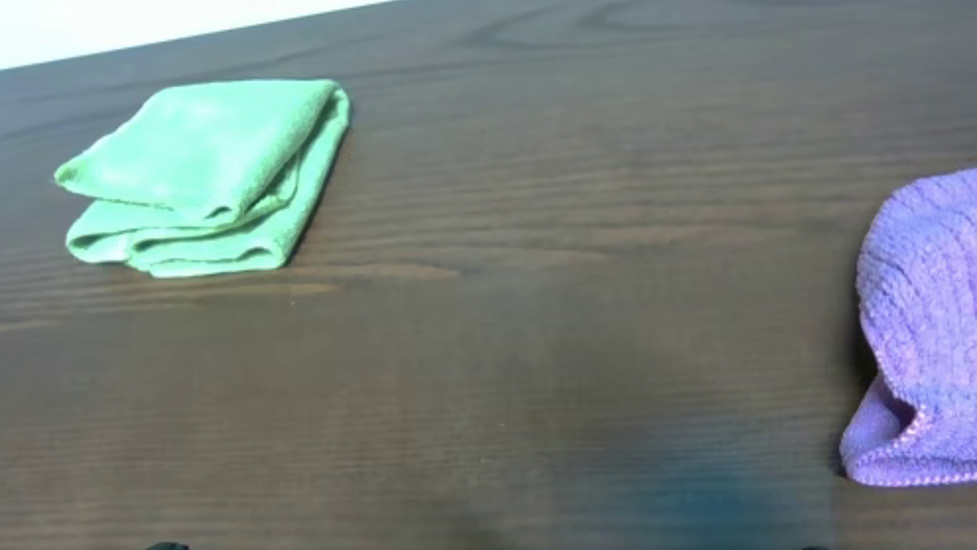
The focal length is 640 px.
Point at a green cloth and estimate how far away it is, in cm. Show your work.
Position in the image: (201, 178)
Edges: (66, 188), (327, 171)
Apparent size = √((327 - 66)² + (188 - 171)²) = 262 px
Real size ≈ 14.9 cm
Distance = focal length × real size / apparent size = 640 × 14.9 / 262 = 36.4 cm
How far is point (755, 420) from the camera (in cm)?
23.6
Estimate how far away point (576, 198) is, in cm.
33.3
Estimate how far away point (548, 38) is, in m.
0.448
